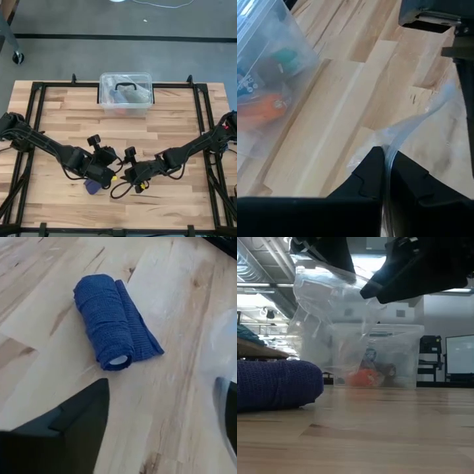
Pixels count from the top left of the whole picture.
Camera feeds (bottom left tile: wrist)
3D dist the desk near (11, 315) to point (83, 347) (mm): 76
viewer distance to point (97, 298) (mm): 222
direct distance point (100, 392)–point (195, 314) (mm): 272
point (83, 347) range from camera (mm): 234
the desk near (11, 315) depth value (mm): 225
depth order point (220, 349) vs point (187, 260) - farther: point (187, 260)
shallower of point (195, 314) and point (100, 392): point (100, 392)
